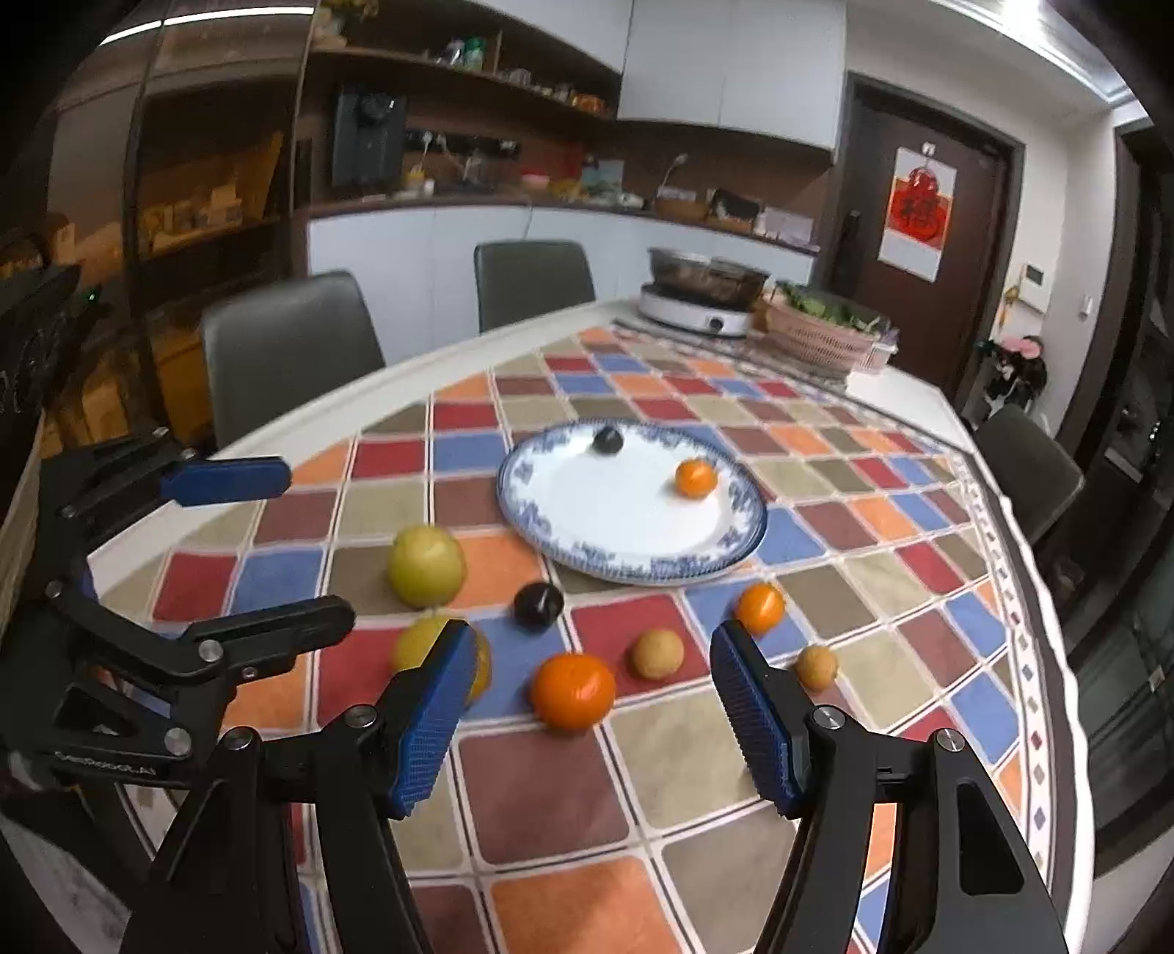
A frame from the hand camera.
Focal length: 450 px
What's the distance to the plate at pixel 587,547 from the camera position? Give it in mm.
Approximately 302 mm
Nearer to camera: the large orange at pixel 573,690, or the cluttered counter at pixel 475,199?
The large orange
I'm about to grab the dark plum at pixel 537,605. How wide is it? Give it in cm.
Approximately 2.7 cm
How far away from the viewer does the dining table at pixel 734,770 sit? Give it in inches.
Approximately 7.6 in
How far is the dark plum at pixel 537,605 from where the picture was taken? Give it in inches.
Approximately 9.5 in
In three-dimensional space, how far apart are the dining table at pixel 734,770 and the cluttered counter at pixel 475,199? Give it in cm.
Approximately 140.9 cm
